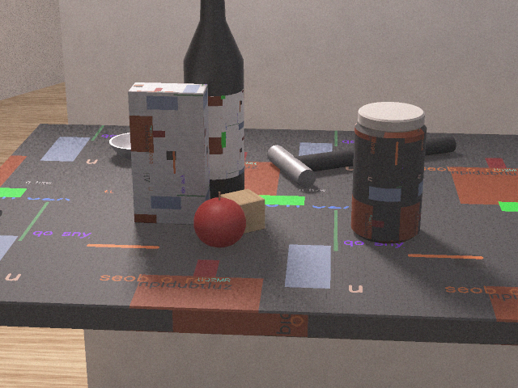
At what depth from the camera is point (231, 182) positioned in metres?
1.26

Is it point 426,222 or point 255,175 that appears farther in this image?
point 255,175

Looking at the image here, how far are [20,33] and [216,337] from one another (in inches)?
98.42

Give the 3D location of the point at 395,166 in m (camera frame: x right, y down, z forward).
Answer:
(0.156, -0.032, 1.121)

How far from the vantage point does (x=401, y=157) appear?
3.668 feet

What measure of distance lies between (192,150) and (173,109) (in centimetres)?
5.5

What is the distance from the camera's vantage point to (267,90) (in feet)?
5.79

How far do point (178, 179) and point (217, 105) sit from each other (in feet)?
0.34

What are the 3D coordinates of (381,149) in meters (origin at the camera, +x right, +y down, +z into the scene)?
(0.140, -0.051, 1.116)

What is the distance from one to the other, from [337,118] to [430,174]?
419mm

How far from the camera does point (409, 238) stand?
3.821 ft

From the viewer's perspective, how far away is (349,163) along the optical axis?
1396 mm

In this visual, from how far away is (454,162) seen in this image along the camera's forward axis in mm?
1429

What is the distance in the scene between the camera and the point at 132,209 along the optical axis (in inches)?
49.63

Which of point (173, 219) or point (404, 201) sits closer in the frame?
point (404, 201)

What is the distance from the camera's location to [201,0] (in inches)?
47.11

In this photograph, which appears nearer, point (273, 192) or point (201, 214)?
point (201, 214)
